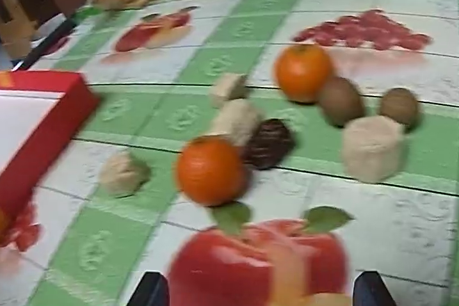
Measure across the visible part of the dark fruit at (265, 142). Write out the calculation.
True span ≈ 2.0 cm
Opposite edges: (254, 131), (283, 160)
Apparent span = √((283 - 254)² + (160 - 131)²) = 41 px
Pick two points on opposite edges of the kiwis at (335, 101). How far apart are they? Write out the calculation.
True span ≈ 2.2 cm
Opposite edges: (321, 110), (358, 89)
Apparent span = √((358 - 321)² + (110 - 89)²) = 43 px
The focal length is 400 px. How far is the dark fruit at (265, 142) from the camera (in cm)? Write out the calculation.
Depth = focal length · true span / apparent span = 400 · 2.0 / 41 = 19.5 cm
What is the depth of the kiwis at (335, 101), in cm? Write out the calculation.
Depth = focal length · true span / apparent span = 400 · 2.2 / 43 = 20.5 cm
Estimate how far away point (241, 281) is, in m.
0.161
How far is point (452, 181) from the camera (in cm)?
16.5
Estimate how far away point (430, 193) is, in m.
0.164
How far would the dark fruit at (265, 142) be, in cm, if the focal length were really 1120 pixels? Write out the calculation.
Depth = focal length · true span / apparent span = 1120 · 2.0 / 41 = 54.6 cm
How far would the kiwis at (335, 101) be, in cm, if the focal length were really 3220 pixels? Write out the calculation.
Depth = focal length · true span / apparent span = 3220 · 2.2 / 43 = 164.7 cm
